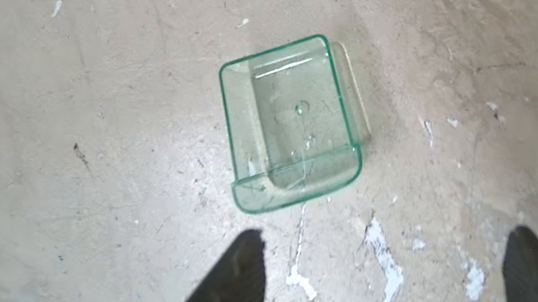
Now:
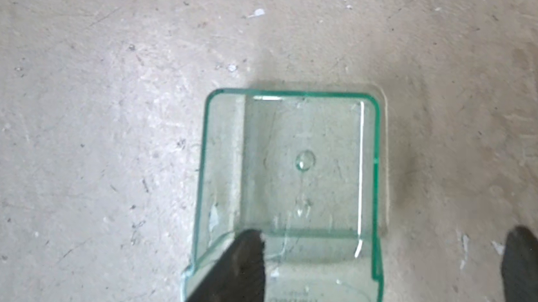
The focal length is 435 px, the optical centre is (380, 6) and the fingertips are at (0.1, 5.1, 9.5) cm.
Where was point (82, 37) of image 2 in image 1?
[135, 78]
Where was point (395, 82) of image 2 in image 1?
[347, 34]
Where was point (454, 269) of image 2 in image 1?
[426, 148]
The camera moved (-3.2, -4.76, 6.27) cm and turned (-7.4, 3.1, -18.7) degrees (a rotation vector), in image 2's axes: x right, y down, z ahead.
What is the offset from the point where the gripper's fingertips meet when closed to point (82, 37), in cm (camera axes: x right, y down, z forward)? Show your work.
Same point in image 1: (135, 78)
Lens distortion: small
With the camera's turn undone = (135, 78) rotated by (7.4, -3.1, 18.7) degrees = (102, -65)
Parallax in y = -65 - 37 = -102 px
Pixels from centre = -65 - 6 = -71 px
Depth = (focal length * move down - pixels from centre * move ahead) / parallax = (435 * (-4.76) - (-71) * 6.27) / (-102) = (-2070.6 - (-445.17)) / (-102) = -1625.43 / (-102) = 15.9 cm
Right of the camera = (x - centre x) * depth / focal length = (82 - 380) * 15.9 / 435 = -10.9 cm
Down from the camera = (y - centre y) * depth / focal length = (37 - 6) * 15.9 / 435 = 1.1 cm
From the fingertips = (right, down, depth) - fingertips = (-10.9, 1.1, 15.9) - (0.1, 5.1, 9.5) = (-11.0, -4.0, 6.4) cm
Between the fingers? no
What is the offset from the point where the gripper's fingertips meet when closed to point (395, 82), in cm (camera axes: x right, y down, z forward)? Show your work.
Same point in image 1: (347, 34)
Lens distortion: small
With the camera's turn undone = (347, 34) rotated by (7.4, -3.1, 18.7) degrees = (325, -37)
Parallax in y = -37 - 82 = -119 px
Pixels from centre = -37 - 6 = -43 px
Depth = (focal length * move down - pixels from centre * move ahead) / parallax = (435 * (-4.76) - (-43) * 6.27) / (-119) = (-2070.6 - (-269.61)) / (-119) = -1800.99 / (-119) = 15.1 cm
Right of the camera = (x - centre x) * depth / focal length = (395 - 380) * 15.1 / 435 = 0.5 cm
Down from the camera = (y - centre y) * depth / focal length = (82 - 6) * 15.1 / 435 = 2.6 cm
From the fingertips = (right, down, depth) - fingertips = (0.5, 2.6, 15.1) - (0.1, 5.1, 9.5) = (0.4, -2.5, 5.6) cm
Between the fingers? no
